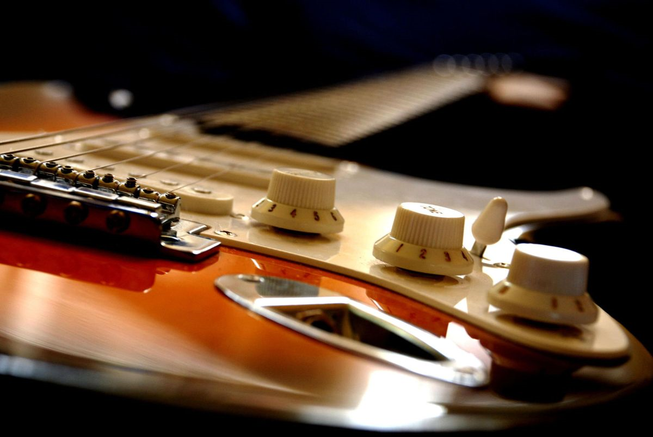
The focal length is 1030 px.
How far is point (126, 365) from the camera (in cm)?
20.7
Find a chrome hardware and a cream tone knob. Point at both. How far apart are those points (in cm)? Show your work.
Chrome hardware: pixel (353, 327), depth: about 25.0 cm
Cream tone knob: pixel (546, 287), depth: about 24.8 cm
Gap in the image plane: about 4.8 cm
Depth gap = 25.0 - 24.8 = 0.2 cm
Straight-line distance = sqrt(gap in the image plane^2 + depth gap^2) = sqrt(4.8^2 + 0.2^2) = 4.8 cm
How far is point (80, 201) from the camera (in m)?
0.27
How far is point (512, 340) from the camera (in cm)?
24.6
